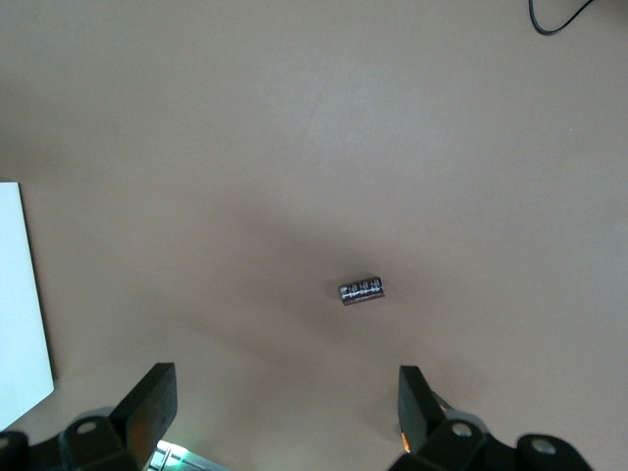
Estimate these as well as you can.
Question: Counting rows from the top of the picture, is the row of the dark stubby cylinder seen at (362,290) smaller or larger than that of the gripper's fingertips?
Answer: smaller

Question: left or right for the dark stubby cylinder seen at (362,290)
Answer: right

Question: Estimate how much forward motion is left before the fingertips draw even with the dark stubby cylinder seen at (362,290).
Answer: about 0.383m

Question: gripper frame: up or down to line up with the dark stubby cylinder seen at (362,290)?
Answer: down

